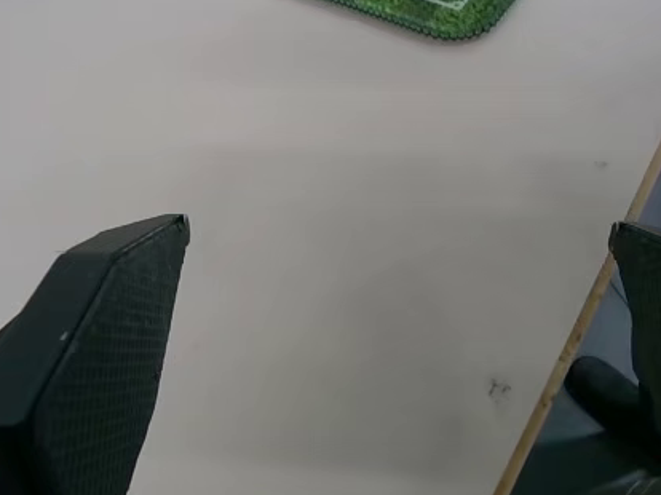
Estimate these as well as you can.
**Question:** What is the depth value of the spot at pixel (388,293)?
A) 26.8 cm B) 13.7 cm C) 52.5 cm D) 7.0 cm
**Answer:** B

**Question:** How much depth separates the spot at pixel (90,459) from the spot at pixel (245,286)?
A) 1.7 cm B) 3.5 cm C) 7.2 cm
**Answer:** C

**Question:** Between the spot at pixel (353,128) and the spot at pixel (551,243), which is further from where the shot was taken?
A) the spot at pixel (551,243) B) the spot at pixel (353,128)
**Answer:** B

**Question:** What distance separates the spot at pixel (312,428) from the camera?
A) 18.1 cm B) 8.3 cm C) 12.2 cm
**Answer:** C

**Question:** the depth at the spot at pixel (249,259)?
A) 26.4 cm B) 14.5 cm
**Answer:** B

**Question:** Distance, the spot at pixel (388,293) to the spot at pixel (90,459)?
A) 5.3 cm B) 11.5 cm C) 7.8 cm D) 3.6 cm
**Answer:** C

